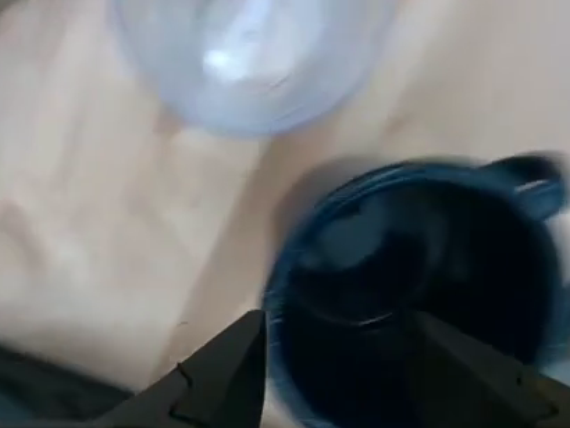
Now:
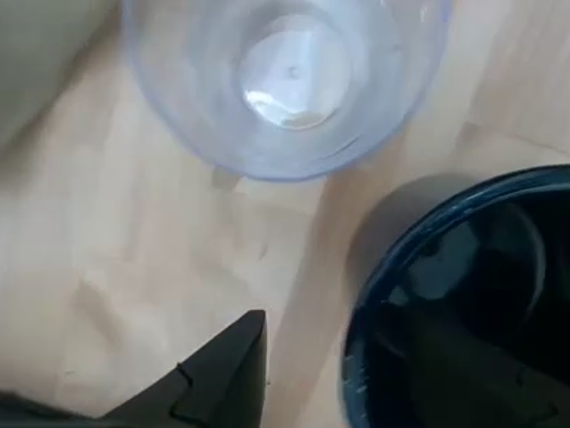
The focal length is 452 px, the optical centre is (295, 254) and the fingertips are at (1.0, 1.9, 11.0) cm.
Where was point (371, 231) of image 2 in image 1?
[297, 196]
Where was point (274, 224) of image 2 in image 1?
[209, 178]
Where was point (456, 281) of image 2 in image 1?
[363, 247]
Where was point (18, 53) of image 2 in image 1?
out of view
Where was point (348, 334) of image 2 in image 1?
[267, 286]
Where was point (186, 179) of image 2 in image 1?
[130, 120]
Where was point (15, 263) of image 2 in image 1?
out of view
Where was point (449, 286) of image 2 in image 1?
[358, 255]
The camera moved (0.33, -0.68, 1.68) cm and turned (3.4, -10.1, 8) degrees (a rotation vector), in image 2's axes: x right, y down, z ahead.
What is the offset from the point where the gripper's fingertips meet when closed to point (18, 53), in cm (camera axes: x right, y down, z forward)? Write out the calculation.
In image 1: out of view, so can't triangulate
Depth by eye ≈ 16.5 cm
Right of the camera ≈ -10.3 cm
Down from the camera ≈ -7.5 cm
Offset = (right, down, depth) − fingertips = (-10.3, -7.5, 16.5) − (1.0, 1.9, 11.0) = (-11.3, -9.4, 5.5) cm
If I closed now, would that point be between the fingertips? no
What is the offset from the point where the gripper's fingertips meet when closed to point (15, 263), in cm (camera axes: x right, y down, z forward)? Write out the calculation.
In image 1: out of view, so can't triangulate
Depth by eye ≈ 20.0 cm
Right of the camera = (x − centre x) × depth ÷ focal length = (15 − 295) × 20.0 ÷ 452 = -12.4 cm
Down from the camera = (y − centre y) × depth ÷ focal length = (263 − 254) × 20.0 ÷ 452 = 0.4 cm
Offset = (right, down, depth) − fingertips = (-12.4, 0.4, 20.0) − (1.0, 1.9, 11.0) = (-13.4, -1.5, 9.0) cm
If I closed now, would that point be between the fingertips? no
